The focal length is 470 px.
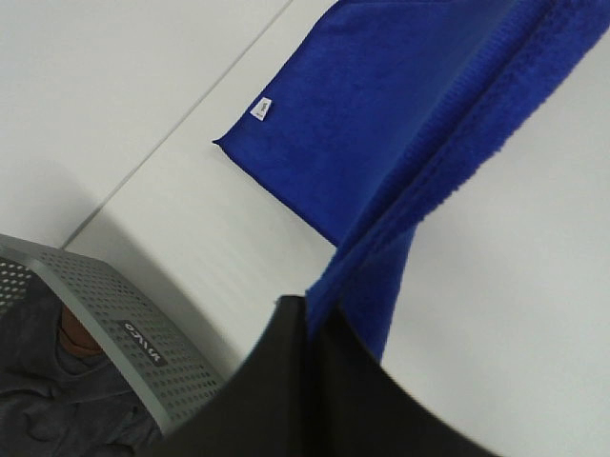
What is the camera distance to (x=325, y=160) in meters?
0.50

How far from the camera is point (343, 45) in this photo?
53.2cm

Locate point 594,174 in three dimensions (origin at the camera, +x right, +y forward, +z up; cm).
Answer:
(27.1, 44.2, 3.1)

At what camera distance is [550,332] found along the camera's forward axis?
42.6 cm

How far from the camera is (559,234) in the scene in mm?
440

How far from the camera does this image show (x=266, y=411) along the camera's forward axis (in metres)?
0.07

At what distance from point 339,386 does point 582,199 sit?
0.44 m

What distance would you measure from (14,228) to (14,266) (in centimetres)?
11.7

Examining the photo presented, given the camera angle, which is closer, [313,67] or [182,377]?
[182,377]

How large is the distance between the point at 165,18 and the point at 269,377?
2.030ft

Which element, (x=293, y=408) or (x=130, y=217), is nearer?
(x=293, y=408)

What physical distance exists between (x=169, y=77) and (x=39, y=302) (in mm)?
297

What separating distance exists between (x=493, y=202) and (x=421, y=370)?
0.18m

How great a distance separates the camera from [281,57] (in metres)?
0.56

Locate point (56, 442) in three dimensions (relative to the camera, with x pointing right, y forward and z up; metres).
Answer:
(-0.240, 0.461, -0.228)

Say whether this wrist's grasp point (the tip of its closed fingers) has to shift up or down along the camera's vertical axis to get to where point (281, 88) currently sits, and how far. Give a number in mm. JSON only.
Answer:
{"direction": "up", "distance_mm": 169}

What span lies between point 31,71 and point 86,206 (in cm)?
21.7

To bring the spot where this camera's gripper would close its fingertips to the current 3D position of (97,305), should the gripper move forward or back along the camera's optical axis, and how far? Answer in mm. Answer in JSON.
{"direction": "forward", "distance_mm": 268}

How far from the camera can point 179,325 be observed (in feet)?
1.68

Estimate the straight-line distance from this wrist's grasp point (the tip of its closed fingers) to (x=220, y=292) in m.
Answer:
0.41

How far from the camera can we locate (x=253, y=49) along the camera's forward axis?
0.57 m

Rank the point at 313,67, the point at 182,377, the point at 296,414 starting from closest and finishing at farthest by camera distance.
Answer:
the point at 296,414 < the point at 182,377 < the point at 313,67

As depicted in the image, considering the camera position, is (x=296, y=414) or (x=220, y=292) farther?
(x=220, y=292)

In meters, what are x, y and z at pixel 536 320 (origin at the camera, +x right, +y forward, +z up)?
(0.211, 0.431, -0.102)

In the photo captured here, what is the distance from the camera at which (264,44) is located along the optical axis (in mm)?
566

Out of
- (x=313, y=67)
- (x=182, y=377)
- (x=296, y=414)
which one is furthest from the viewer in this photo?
(x=313, y=67)

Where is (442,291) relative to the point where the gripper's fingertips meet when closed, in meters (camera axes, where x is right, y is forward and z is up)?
(0.135, 0.337, -0.050)
